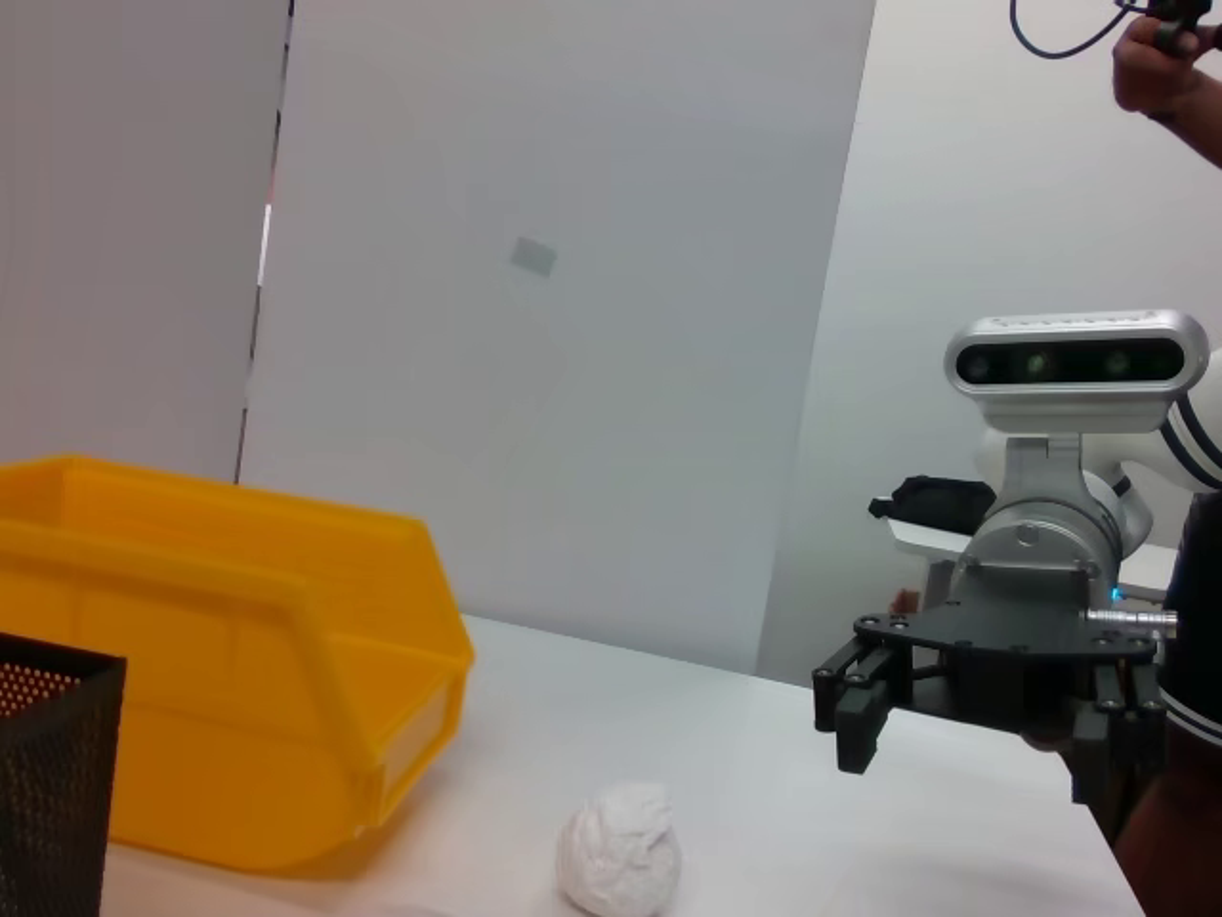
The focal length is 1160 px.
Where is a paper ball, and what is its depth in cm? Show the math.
Position in the image: (621, 849)
Edge pixels: (558, 849), (680, 849)
Size in the image = 680 - 558 = 122 px
Physical size ~ 5.2 cm
Distance from the camera = focal length * physical size / size in the image = 1160 * 5.2 / 122 = 49.4 cm
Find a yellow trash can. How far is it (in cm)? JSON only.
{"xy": [231, 669], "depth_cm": 43.2}
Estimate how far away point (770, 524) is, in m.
0.83
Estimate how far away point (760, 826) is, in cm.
58.0
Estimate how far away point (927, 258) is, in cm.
275.7
